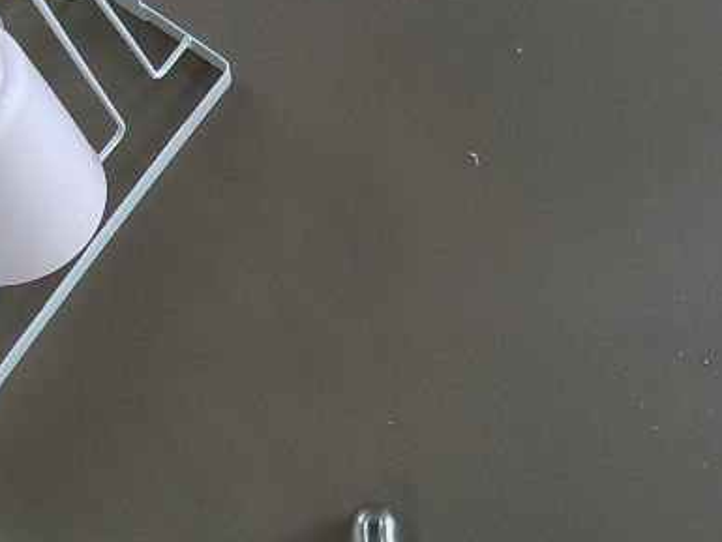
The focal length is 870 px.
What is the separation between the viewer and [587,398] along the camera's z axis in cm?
42.6

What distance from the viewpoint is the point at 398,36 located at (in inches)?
17.93

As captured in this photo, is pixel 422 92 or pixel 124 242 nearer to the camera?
pixel 124 242

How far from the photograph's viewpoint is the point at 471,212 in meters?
0.44

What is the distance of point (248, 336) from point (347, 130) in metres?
0.12

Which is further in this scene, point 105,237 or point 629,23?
point 629,23

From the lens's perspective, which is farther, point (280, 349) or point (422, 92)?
point (422, 92)

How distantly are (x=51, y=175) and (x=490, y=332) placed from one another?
0.22 metres

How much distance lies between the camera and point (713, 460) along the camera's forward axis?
424mm

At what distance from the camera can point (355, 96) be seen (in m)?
0.45

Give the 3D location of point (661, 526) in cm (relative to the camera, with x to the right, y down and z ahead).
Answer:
(14.0, 12.0, 41.6)

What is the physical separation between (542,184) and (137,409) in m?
0.23

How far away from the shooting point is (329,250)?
1.412 feet

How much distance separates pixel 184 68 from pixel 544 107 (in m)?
0.18

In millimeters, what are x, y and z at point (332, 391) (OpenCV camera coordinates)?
(-14, 57, 417)

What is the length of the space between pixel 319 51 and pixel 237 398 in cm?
18.2

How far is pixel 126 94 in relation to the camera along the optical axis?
1.434 feet

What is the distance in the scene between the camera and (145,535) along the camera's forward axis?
39.7 cm

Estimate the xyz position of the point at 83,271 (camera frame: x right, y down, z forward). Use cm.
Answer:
(-13.5, 0.0, 41.7)

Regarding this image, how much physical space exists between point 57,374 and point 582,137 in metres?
0.29

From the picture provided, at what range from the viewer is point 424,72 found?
0.45 metres
